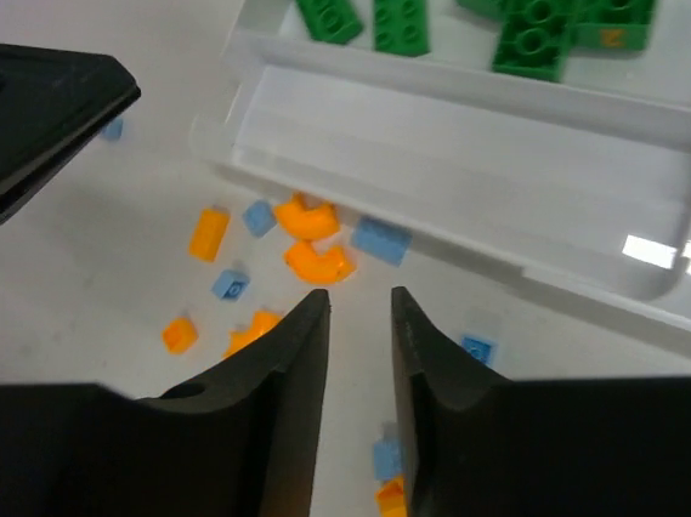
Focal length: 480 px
estimated depth of the green brick at <332, 21>:
11 in
the small orange brick at <181, 335> distance from viewpoint:
12 in
spatial distance the green brick at <332, 21> to the small orange brick at <181, 335>:
8 in
